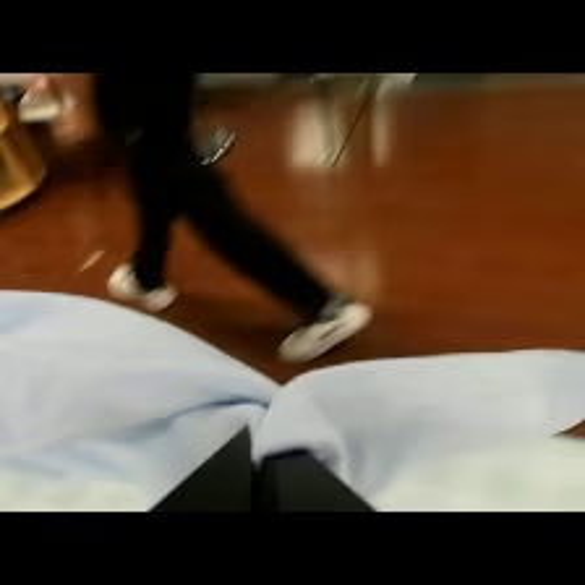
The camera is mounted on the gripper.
### From the camera, how far is the point at (299, 471)? (Unit: millimetres) Number only.
152

### From the camera, how far is the point at (330, 481)? (Unit: millimetres) Number only.
146

### From the camera, how far is the point at (231, 492)? (Unit: millimetres) Number only.
140

### From the camera, how far is the point at (238, 481)? (Unit: millimetres) Number only.
148

### From the camera, how far is the point at (231, 458)? (Unit: millimetres) Number only.
162

### From the camera, how far is the point at (330, 487)? (Unit: millimetres) Number only.
143

### If you stretched a string from the point at (330, 481) straight to the point at (231, 458), how long would it be? (Unit: millimetres) Number only.
30

### If you stretched a string from the point at (231, 492) straight to the point at (299, 471), how long would it be? (Unit: millimetres) Number only.
21

